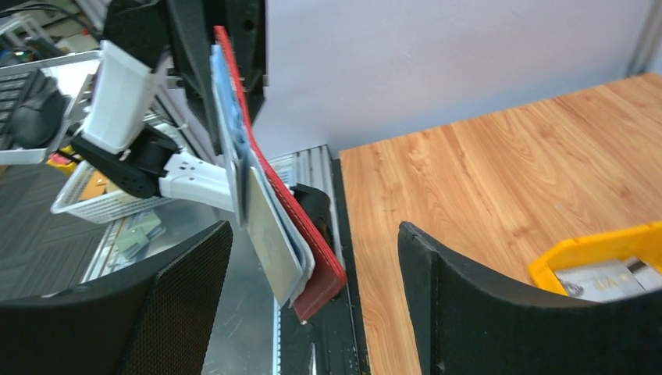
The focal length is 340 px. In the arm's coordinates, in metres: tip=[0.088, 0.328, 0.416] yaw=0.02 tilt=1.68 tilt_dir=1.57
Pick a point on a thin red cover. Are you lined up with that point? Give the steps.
Thin red cover: pixel (327, 281)
Spot straight below the gripper: (314, 229)
Offset right in the picture ≈ 0.003 m
Offset up in the picture ≈ -0.018 m
Picture right, in the arm's axes = (cos(yaw), sin(yaw)) = (cos(0.02), sin(0.02)) = (1.000, 0.020)
Picture up, in the arm's axes = (-sin(yaw), cos(yaw)) = (-0.020, 1.000)
Move = offset right · picture right + offset up · picture up = 0.003 · (1.000, 0.020) + (-0.018) · (-0.020, 1.000) = (0.003, -0.018) m
Target = tip + move = (0.088, 0.328) + (0.003, -0.018) = (0.091, 0.310) m
Distance to move = √(0.003² + (-0.018)²) = 0.018 m
Lined up (within 0.02 m)? 0.018 < 0.02, so yes
